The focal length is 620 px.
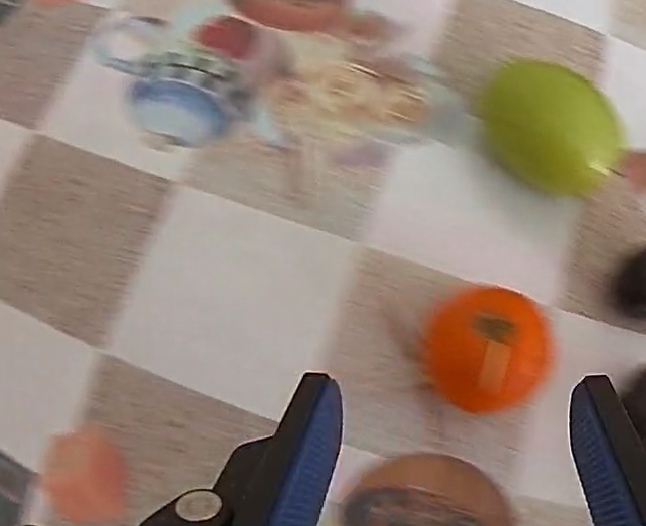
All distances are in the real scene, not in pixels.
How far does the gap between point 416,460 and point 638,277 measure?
89mm

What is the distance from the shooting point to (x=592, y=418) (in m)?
0.102

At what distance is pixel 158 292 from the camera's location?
19.3 cm

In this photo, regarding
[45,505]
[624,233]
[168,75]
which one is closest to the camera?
[45,505]

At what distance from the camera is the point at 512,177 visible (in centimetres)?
20.5

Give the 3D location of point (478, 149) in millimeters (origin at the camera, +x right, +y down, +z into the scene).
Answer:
(54, -40, 209)

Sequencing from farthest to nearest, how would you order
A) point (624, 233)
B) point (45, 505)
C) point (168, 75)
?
point (168, 75)
point (624, 233)
point (45, 505)

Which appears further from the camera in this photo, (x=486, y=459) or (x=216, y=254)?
(x=216, y=254)

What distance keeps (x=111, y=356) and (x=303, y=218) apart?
77mm

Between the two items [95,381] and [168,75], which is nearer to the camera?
[95,381]

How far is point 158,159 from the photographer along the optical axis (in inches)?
8.24

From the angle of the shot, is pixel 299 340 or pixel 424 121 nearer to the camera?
pixel 299 340

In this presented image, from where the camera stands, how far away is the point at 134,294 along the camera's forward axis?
193 mm

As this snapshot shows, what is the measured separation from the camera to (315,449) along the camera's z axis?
0.331ft

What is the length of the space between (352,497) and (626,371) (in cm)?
9.6

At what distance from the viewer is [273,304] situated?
0.191 metres

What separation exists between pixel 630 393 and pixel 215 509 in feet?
0.449

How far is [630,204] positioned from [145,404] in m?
0.178

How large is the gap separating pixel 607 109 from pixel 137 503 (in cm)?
19.0

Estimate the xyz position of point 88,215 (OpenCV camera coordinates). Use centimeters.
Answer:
(-8.2, -1.5, 20.2)

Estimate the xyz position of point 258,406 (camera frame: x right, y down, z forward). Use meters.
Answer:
(-0.020, 0.043, 0.181)

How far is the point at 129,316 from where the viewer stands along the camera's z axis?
19.0 centimetres

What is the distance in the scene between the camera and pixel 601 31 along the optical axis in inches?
8.86
